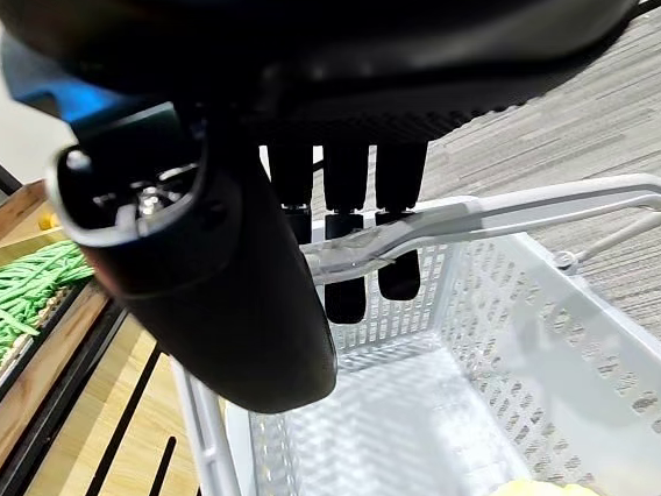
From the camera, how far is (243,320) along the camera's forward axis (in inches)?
2.51

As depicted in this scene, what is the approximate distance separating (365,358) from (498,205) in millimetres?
346

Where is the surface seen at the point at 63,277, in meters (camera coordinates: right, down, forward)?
(-0.356, 0.040, 0.458)

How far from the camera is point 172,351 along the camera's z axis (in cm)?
6.6

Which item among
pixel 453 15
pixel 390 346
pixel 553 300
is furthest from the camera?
pixel 390 346

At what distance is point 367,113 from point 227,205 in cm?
2.6

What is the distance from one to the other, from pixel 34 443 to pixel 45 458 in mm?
22

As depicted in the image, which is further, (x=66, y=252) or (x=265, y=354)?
(x=66, y=252)

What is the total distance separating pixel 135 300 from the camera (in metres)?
0.05

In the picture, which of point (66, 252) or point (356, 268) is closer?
point (356, 268)

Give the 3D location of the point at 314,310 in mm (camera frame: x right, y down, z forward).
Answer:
(-4, 14, 79)

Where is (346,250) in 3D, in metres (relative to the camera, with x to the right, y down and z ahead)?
(0.005, 0.001, 0.108)

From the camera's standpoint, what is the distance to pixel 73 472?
15.66 inches

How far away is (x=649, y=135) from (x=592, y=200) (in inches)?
50.69

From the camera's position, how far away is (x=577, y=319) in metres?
0.24

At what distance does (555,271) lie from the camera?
248 mm

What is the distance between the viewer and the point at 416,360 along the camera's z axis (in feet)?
1.36

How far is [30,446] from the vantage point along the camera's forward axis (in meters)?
0.36

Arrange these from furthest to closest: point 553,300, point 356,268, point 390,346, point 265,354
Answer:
point 390,346 → point 553,300 → point 356,268 → point 265,354

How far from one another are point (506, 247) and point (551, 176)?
41.70 inches

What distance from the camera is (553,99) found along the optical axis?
1.47 m

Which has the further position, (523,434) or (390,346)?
(390,346)

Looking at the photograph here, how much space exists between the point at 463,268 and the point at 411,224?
10.93 inches
